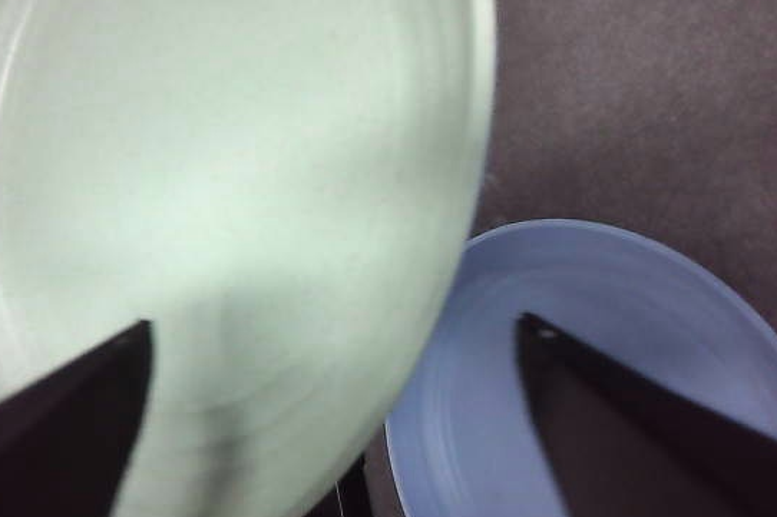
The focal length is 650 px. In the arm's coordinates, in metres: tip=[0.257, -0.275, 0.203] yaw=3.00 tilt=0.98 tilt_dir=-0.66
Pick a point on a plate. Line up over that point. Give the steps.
Plate: at (201, 105)
Spot straight below the gripper: (334, 338)
Error right in the image ≈ -0.043 m
Error up in the image ≈ 0.054 m
Image right, in the arm's axes = (cos(yaw), sin(yaw)) = (cos(3.00), sin(3.00)) = (-0.990, 0.141)
Image up, in the arm's axes = (-sin(yaw), cos(yaw)) = (-0.141, -0.990)
Move = error right × image right + error up × image up = -0.043 × (-0.990, 0.141) + 0.054 × (-0.141, -0.990) = (0.035, -0.060) m
New position = tip + move = (0.257, -0.275) + (0.035, -0.060) = (0.292, -0.335) m
Distance to move = √(0.035² + (-0.060)²) = 0.069 m
Lined up before moving (within 0.02 m)? 0.069 ≥ 0.02, so no
